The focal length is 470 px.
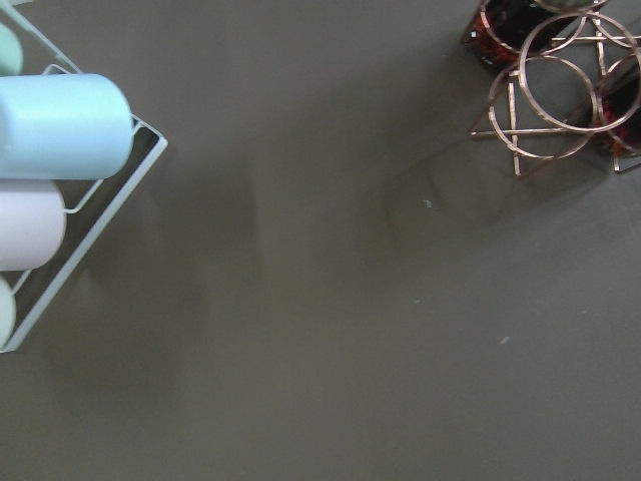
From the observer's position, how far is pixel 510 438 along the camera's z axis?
37.3 centimetres

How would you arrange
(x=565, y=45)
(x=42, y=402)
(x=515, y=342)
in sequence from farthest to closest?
(x=565, y=45) → (x=515, y=342) → (x=42, y=402)

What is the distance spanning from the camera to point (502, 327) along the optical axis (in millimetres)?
391

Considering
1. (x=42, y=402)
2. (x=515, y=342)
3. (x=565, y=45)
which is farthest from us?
(x=565, y=45)

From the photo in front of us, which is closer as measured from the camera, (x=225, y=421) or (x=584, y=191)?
(x=225, y=421)

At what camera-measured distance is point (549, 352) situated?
393 millimetres

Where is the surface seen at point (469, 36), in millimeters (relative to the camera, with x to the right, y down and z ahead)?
(136, -190, 428)

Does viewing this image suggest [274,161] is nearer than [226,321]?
No

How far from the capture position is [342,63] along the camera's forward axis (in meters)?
0.42

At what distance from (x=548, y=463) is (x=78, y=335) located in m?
0.38

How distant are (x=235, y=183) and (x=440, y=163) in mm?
180

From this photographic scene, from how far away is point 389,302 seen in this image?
381mm

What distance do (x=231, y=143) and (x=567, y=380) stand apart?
0.34m

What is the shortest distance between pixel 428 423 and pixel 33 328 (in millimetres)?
304

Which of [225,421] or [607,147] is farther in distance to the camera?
[607,147]

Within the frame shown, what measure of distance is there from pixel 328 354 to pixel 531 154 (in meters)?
0.26

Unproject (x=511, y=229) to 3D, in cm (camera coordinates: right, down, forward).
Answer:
(16.8, -1.2, 41.1)

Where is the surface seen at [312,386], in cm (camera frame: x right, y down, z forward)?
(-0.6, 11.0, 35.8)

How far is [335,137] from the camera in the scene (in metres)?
0.40

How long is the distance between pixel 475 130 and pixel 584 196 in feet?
0.39

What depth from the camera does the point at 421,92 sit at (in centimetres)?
42.4

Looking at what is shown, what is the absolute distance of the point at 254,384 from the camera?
0.35 metres

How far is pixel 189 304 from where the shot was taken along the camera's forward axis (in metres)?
0.36
